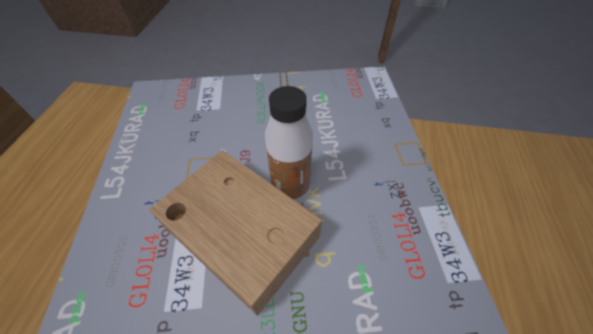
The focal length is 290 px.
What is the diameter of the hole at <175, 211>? Approximately 19 millimeters.
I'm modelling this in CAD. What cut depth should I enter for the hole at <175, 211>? Approximately 22 millimeters.
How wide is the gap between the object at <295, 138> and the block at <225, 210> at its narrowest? Approximately 5 millimeters.
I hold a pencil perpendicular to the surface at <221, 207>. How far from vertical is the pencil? Approximately 0 degrees.
